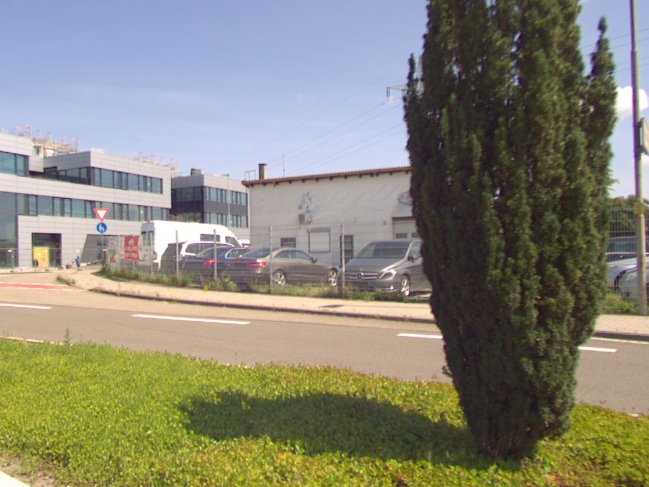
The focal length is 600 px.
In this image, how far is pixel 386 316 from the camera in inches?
492

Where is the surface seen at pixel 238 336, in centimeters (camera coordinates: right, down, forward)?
(-149, 156, 1015)

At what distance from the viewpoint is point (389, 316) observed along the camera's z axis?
1249cm

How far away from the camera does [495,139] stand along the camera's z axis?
3.45 metres

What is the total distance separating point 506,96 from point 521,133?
239 mm

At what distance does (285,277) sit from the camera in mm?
19347

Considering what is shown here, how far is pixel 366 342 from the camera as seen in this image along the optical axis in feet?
31.0

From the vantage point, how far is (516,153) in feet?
11.6

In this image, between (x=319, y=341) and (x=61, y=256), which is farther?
(x=61, y=256)

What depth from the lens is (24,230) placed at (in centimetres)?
6299

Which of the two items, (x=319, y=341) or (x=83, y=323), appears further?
(x=83, y=323)

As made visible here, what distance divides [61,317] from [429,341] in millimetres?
8283

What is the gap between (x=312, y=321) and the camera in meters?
12.2

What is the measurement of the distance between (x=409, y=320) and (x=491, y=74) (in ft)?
27.3

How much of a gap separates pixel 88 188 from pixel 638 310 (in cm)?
7112

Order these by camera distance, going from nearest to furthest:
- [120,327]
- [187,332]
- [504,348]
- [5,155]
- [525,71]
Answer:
[525,71]
[504,348]
[187,332]
[120,327]
[5,155]

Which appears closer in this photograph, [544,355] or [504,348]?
[544,355]

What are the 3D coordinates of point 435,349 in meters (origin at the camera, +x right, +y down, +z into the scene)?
(1.54, 1.46, 8.85)

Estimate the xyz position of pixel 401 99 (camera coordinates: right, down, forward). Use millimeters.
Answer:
(462, -860, 3802)

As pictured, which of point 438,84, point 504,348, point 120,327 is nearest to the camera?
point 438,84

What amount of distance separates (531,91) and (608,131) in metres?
0.46

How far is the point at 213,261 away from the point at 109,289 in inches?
232

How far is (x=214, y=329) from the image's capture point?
11008 millimetres
